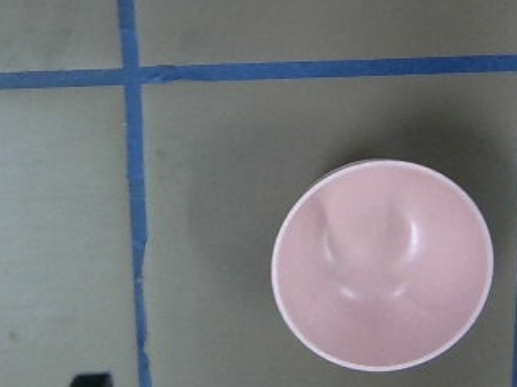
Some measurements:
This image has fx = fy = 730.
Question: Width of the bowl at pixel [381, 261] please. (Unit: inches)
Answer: I'd put it at 4.7 inches.

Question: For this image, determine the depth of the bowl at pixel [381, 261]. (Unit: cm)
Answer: The camera is 44.6 centimeters from the bowl at pixel [381, 261].

